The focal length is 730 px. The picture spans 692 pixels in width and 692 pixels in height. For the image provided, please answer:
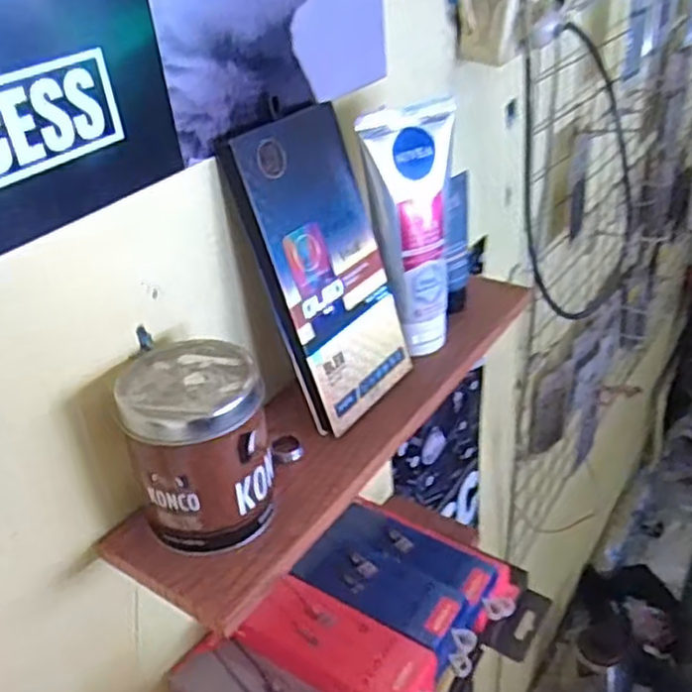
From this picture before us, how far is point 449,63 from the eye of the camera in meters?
0.616

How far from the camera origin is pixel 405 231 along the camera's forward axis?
510 millimetres

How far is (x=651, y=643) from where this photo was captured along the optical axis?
1.642m

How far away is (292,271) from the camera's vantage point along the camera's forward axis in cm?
44.3

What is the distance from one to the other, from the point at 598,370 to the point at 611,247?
8.45 inches

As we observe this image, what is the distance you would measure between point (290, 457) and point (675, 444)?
6.772 feet

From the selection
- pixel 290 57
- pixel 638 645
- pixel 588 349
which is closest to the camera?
pixel 290 57

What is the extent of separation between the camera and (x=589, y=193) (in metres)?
1.035

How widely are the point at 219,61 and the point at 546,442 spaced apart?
0.869 m

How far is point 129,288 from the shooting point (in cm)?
39.2

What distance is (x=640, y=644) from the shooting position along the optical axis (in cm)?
164.7

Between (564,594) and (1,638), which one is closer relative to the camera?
(1,638)

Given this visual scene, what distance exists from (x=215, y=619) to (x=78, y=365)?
148mm

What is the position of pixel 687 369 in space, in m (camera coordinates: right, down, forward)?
(1.098, 0.075, 2.333)

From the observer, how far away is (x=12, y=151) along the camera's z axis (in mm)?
316

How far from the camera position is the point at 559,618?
67.47 inches

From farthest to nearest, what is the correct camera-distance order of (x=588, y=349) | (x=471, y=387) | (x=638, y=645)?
1. (x=638, y=645)
2. (x=588, y=349)
3. (x=471, y=387)

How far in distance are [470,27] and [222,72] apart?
11.20 inches

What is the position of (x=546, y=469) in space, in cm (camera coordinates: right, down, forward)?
(34.1, 21.0, 123.4)

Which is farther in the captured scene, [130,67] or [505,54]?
[505,54]

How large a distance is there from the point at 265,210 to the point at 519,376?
0.651m

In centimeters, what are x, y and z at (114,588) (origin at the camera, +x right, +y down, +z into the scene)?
(-13.7, 14.3, 42.9)
